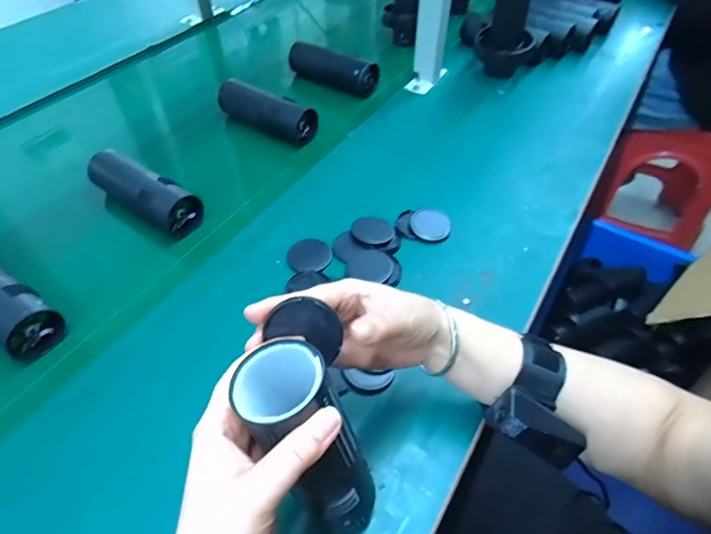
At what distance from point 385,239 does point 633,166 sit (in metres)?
1.199

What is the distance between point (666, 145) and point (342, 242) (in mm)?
1217

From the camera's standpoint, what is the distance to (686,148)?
1318mm

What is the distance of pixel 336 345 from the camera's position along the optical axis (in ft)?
0.963

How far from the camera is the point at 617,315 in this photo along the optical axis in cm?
96.9

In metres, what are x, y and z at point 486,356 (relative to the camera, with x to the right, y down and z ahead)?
(0.101, 0.069, 0.349)

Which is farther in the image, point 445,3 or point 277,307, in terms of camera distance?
point 445,3

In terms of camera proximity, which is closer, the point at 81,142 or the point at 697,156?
the point at 697,156

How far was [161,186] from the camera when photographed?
55.4 cm

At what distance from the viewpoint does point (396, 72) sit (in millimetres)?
950

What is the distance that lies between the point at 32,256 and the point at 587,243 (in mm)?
2125

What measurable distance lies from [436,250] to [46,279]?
2.063 meters

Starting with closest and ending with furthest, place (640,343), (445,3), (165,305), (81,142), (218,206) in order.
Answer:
(165,305), (445,3), (640,343), (81,142), (218,206)

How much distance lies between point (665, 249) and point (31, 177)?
90.22 inches

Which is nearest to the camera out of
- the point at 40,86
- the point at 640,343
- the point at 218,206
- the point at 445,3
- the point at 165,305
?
the point at 165,305

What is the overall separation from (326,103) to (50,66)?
1.345 m

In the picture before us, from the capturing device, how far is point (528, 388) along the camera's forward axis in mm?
345

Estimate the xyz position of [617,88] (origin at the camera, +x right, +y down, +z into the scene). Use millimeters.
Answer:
(476, -324, 827)

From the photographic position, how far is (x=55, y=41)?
159.1cm

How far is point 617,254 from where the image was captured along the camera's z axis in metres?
1.137

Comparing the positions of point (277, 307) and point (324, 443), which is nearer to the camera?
point (324, 443)

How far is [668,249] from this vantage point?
106.7cm

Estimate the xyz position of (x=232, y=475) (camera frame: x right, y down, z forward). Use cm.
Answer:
(-6.4, 10.8, 23.6)
